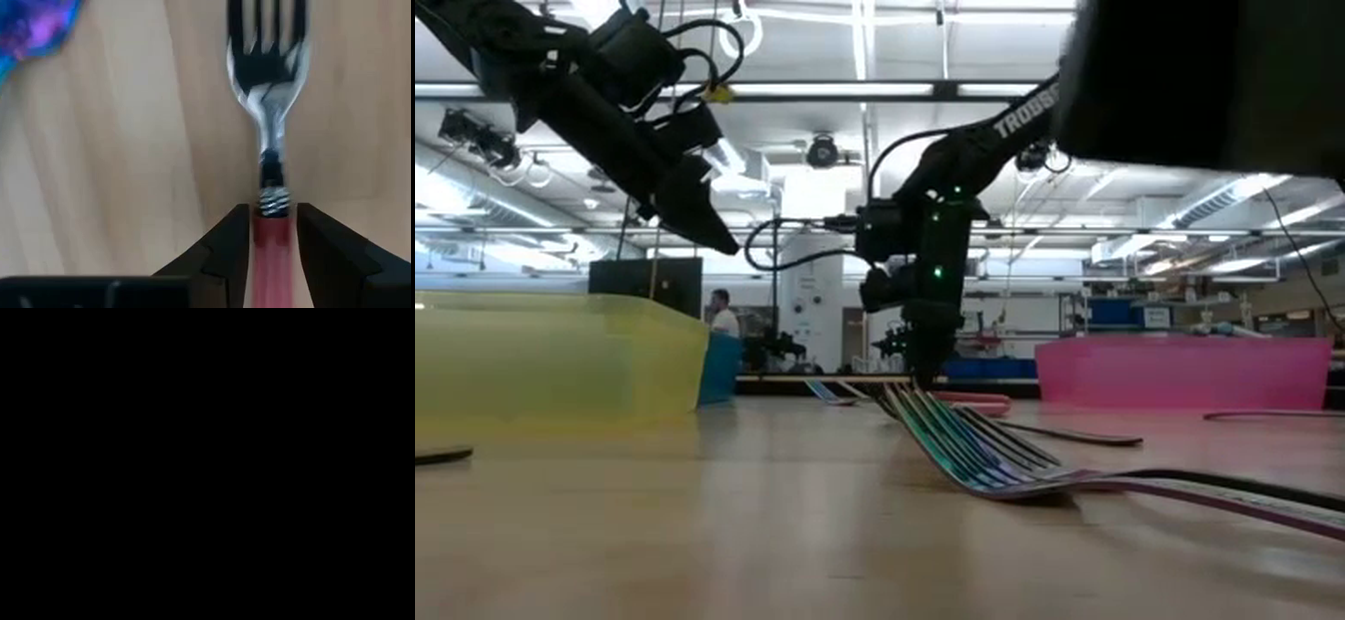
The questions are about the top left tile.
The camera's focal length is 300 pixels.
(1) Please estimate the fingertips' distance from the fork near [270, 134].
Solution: 1.2 inches from the fingertips.
